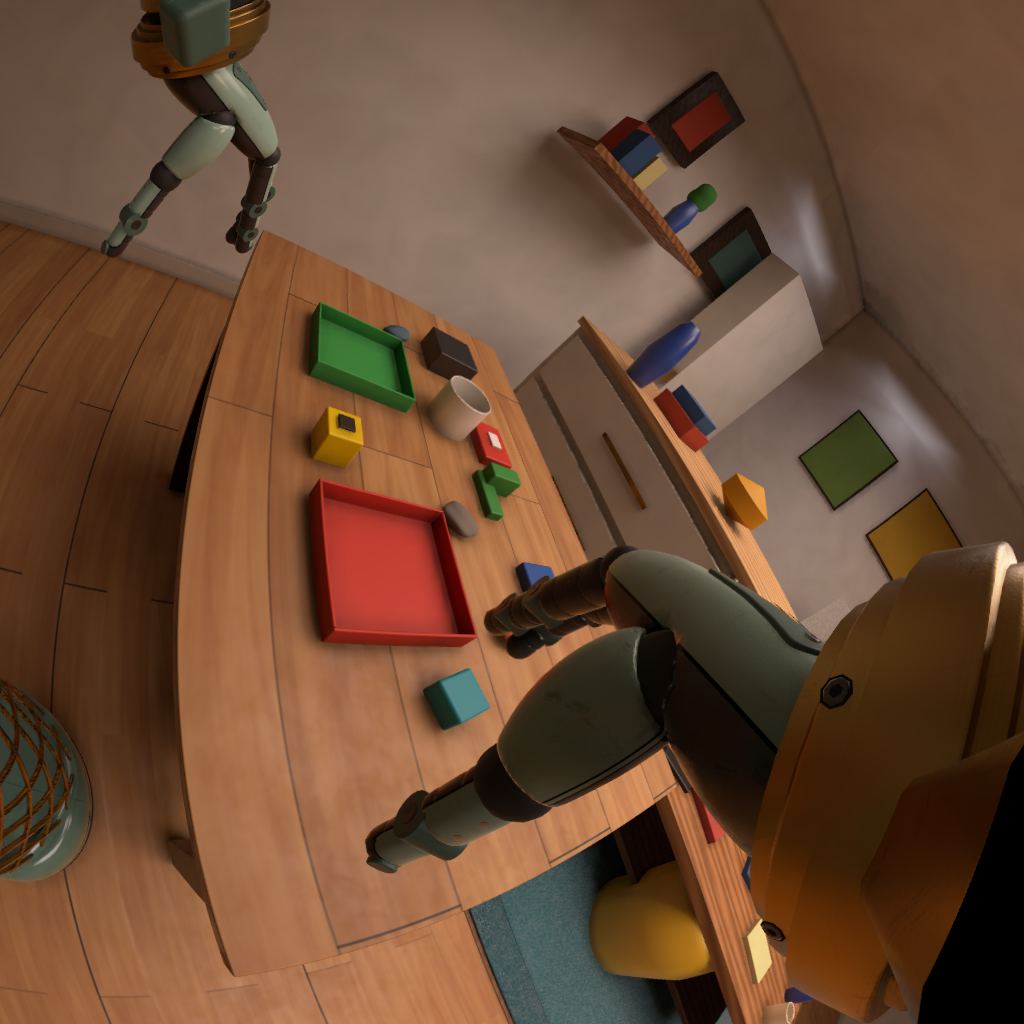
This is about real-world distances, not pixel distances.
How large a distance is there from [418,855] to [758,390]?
3.618 metres

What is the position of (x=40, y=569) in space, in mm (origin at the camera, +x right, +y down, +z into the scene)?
(-1190, 145, 705)

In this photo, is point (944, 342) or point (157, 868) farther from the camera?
point (944, 342)

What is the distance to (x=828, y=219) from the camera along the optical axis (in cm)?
225.3

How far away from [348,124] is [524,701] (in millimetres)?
2191

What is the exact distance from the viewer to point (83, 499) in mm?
886

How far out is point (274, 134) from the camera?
0.538 ft

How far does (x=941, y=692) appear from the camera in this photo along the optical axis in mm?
24

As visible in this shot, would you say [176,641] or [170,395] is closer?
[176,641]

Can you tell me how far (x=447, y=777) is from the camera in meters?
0.401

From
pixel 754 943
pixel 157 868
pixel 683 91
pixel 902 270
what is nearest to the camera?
pixel 157 868

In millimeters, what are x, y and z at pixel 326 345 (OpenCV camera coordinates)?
(-302, -271, 669)

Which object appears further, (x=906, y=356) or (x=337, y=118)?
(x=906, y=356)

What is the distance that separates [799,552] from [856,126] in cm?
322.4

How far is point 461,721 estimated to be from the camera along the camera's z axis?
1.369ft

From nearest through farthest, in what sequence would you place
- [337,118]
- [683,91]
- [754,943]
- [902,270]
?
[754,943]
[337,118]
[683,91]
[902,270]

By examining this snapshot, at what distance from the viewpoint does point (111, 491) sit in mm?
970

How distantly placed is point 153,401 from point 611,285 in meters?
2.439

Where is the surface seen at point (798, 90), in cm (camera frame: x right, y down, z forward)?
(163.2, -240.1, 142.3)

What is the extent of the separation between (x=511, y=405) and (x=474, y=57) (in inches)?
64.83

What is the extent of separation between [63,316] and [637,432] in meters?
2.286

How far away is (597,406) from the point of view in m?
1.776

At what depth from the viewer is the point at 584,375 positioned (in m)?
1.856
